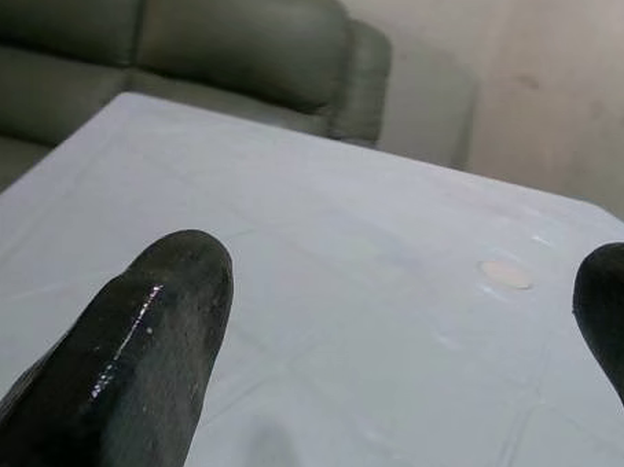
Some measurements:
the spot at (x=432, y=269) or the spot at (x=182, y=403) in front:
the spot at (x=182, y=403)
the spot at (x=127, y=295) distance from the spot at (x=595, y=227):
747 mm
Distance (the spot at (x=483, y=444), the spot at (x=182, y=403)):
202 mm
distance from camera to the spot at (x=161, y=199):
428 mm
